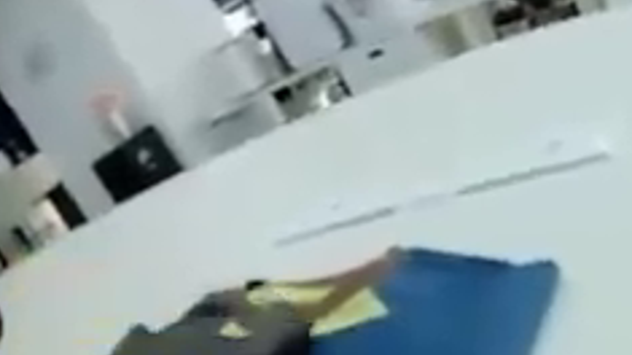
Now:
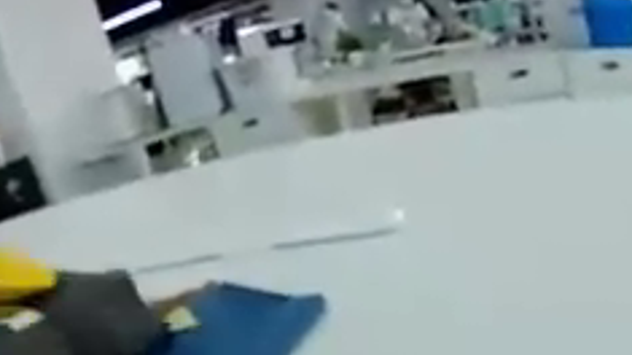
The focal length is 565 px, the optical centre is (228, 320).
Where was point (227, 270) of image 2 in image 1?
[411, 229]
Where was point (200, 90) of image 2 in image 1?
[316, 28]
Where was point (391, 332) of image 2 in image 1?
out of view
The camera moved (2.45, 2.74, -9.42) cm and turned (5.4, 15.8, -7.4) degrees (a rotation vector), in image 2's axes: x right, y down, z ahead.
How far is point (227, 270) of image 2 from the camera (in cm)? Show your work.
Match in image 1: (411, 229)
Lens distortion: too large to triangulate
Depth by eye: about 51.3 cm
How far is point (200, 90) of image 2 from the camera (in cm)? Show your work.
Match in image 1: (316, 28)
Lens distortion: too large to triangulate
Depth by eye: about 239.6 cm
